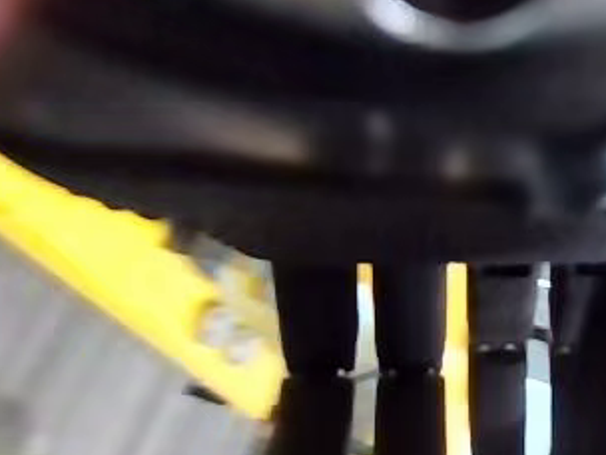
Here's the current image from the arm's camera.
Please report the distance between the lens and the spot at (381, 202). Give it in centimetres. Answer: 5.7 cm or so.
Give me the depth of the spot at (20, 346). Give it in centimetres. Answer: The spot at (20, 346) sits about 112.7 cm away.
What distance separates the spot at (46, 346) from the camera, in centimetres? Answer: Roughly 117.6 cm from the viewpoint.
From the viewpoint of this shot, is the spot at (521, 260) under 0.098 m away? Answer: Yes
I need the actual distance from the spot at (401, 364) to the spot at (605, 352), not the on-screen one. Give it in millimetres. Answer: About 71 mm.
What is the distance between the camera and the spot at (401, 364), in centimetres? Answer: That's 12.4 cm.
